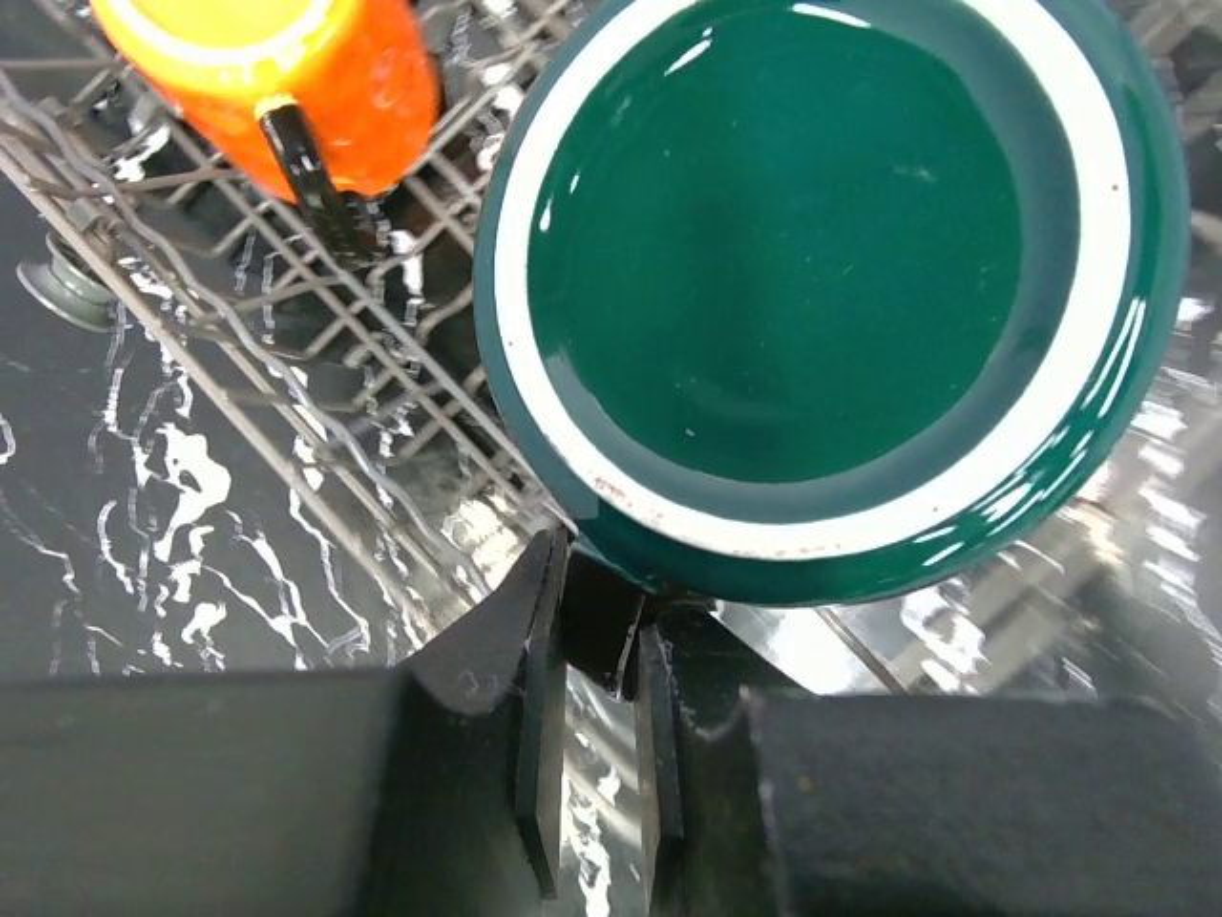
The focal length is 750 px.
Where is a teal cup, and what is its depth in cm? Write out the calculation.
Position in the image: (829, 268)
Endpoints: (476, 302), (1177, 302)
Apparent size = 1177 − 476 = 701 px
Real size ≈ 8.0 cm
Distance from the camera = focal length × real size / apparent size = 750 × 8.0 / 701 = 8.6 cm
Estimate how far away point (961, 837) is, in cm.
3.0
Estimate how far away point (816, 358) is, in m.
0.087
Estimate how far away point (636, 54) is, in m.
0.089
